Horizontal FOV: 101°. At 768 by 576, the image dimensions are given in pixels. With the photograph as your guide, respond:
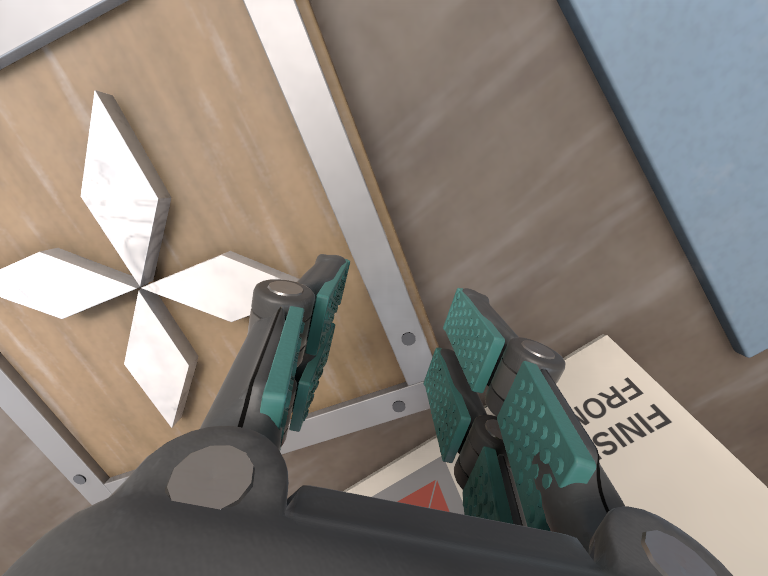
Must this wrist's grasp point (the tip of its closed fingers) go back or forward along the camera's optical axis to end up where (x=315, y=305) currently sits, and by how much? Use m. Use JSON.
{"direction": "back", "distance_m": 0.036}

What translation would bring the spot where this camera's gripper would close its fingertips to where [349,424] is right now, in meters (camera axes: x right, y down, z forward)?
(-0.024, 0.063, 0.072)

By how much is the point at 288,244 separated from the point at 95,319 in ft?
0.41

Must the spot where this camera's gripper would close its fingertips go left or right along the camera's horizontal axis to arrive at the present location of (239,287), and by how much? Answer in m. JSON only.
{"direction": "left", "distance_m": 0.078}

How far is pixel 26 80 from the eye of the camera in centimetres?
14.5

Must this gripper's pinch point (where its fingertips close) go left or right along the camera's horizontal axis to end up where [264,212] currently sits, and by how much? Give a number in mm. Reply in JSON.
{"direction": "left", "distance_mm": 64}

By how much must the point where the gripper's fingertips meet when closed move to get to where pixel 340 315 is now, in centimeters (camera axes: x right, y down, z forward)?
(-2.7, -0.7, 5.5)

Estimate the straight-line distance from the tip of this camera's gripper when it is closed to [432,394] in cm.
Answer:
3.0

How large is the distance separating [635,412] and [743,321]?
9.2cm

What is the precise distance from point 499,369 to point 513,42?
6.20 inches

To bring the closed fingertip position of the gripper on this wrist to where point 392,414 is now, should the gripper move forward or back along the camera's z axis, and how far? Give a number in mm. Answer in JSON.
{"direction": "forward", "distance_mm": 69}

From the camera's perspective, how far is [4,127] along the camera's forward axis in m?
0.15

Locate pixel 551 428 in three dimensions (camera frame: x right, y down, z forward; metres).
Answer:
(0.033, 0.028, 0.063)

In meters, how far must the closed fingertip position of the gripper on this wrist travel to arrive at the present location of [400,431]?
0.13

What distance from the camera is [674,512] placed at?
14.9 cm

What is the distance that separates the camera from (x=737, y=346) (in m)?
0.20

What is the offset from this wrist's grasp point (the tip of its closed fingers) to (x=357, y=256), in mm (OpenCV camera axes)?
(-16, -39, 37)

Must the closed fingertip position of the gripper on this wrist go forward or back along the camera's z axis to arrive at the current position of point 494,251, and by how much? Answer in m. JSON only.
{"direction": "forward", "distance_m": 0.060}

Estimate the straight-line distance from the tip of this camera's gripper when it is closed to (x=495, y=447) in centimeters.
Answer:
5.1

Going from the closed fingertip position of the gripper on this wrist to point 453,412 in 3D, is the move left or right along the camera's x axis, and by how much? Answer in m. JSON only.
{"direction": "right", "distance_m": 0.022}
